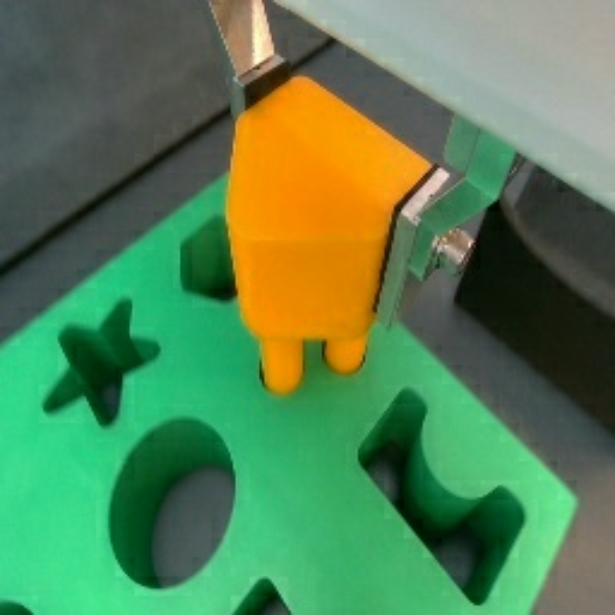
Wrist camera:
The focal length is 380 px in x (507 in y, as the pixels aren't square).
less depth (pixel x=188, y=395 vs pixel x=183, y=94) - pixel x=188, y=395
pixel x=445, y=351 depth value - 250 millimetres
camera range to pixel x=270, y=436 - 174 millimetres
closer to viewer pixel x=380, y=409 vs pixel x=532, y=80 - pixel x=532, y=80
distance from camera to pixel x=25, y=106 - 279 millimetres
Euclidean pixel x=270, y=436–pixel x=183, y=94 - 280 millimetres
